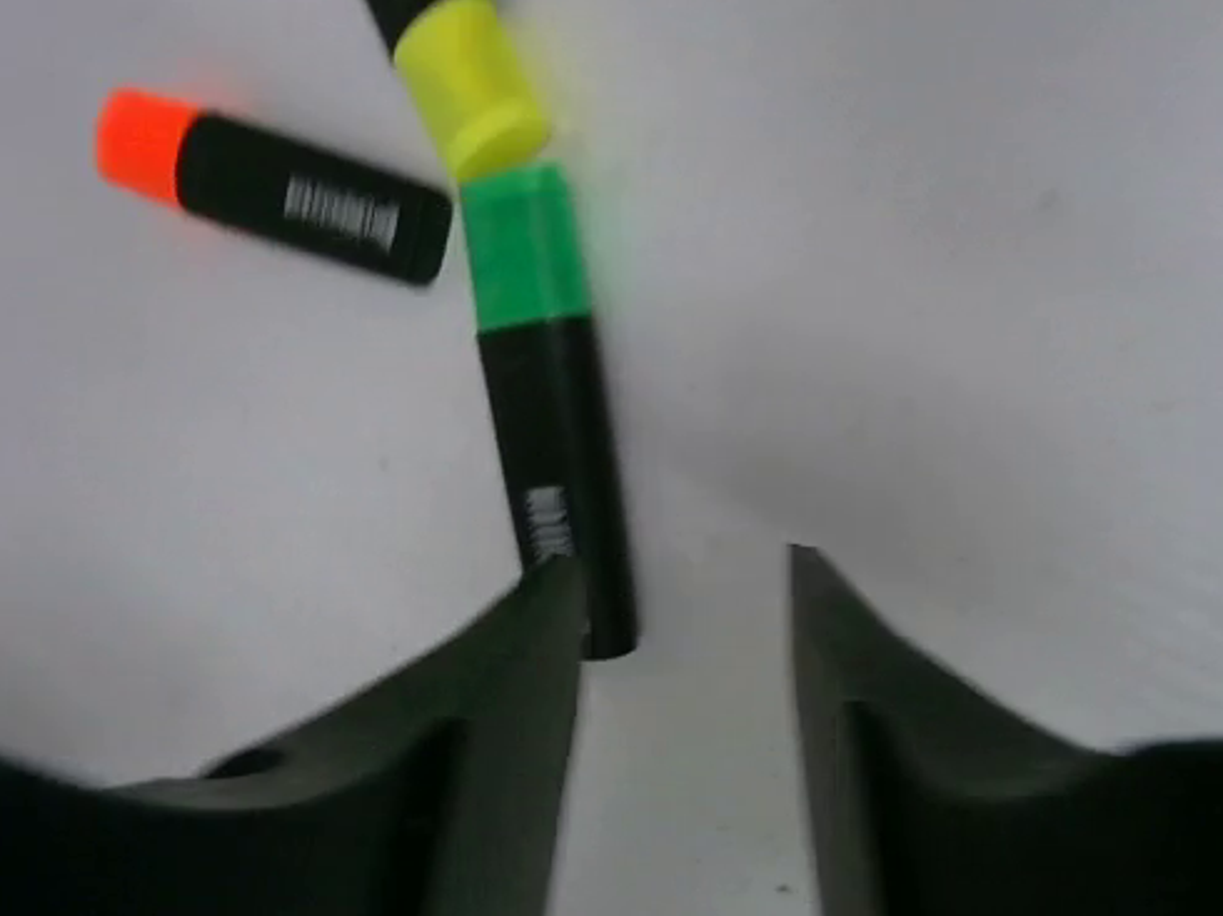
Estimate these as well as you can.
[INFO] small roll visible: No
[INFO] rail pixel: No rail visible
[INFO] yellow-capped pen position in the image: [430, 1]
